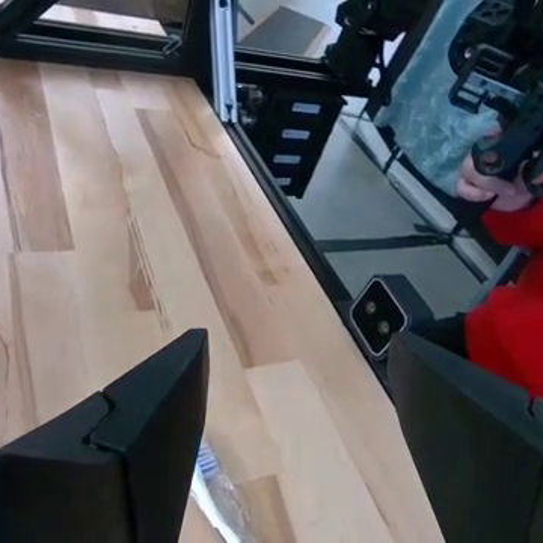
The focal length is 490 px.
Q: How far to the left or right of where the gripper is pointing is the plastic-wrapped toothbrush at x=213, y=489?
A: 3.4 cm to the left.
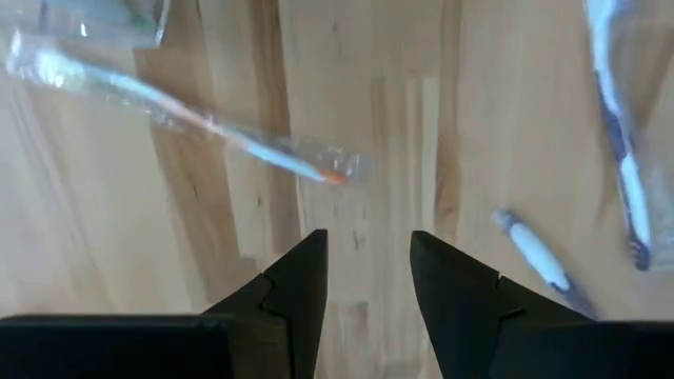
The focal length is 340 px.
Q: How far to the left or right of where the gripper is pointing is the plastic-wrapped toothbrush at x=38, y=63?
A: 19.2 cm to the left.
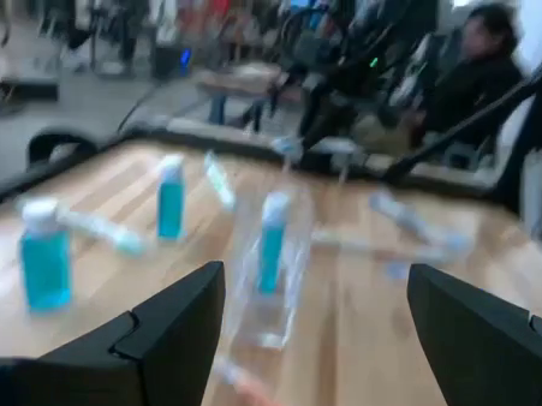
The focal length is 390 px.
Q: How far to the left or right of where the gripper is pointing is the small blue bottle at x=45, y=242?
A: 19.7 cm to the left.
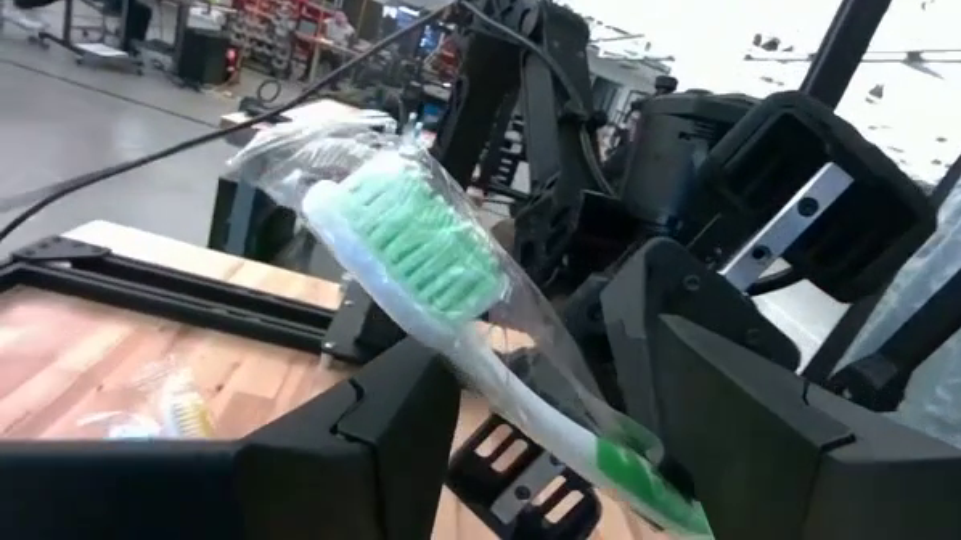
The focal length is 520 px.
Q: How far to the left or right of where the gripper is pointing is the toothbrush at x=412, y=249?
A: 2.7 cm to the left.
